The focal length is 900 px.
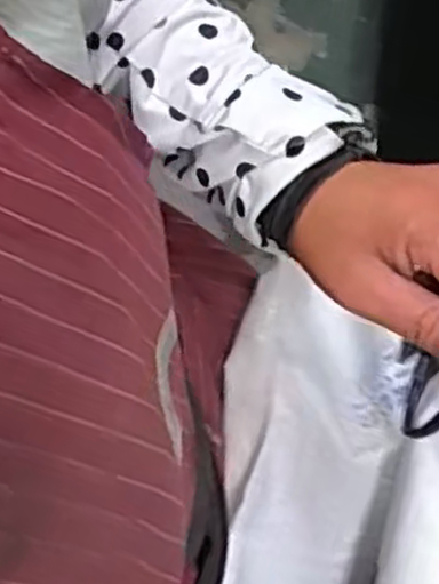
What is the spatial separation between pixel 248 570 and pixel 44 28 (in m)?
0.357

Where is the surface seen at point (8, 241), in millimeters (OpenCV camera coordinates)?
(-59, -15, 260)

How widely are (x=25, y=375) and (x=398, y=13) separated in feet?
4.211

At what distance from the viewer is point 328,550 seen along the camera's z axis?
0.542m

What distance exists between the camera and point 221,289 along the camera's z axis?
59.4 centimetres

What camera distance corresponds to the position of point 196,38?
15.59 inches

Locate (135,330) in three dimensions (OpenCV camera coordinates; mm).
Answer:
(-27, 12, 300)

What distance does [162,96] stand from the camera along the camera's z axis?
0.392 metres

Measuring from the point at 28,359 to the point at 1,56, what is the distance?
3.46 inches

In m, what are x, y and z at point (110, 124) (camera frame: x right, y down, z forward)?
(-0.037, -0.058, 0.307)

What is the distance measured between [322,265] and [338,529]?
240mm

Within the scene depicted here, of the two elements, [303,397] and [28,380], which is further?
[303,397]

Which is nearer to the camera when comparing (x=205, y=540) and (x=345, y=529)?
(x=205, y=540)

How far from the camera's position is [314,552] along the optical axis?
0.544m

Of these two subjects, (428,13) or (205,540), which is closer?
(205,540)

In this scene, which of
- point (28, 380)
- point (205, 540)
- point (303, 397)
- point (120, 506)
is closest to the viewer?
point (28, 380)

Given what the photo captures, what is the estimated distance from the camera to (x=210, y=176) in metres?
0.389

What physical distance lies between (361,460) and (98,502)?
10.03 inches

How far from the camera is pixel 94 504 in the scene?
0.965 feet

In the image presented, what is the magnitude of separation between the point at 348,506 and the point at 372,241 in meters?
0.243

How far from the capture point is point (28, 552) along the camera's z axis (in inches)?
10.92

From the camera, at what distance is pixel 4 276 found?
0.257m

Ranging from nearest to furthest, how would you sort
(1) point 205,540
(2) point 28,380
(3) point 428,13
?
(2) point 28,380 → (1) point 205,540 → (3) point 428,13
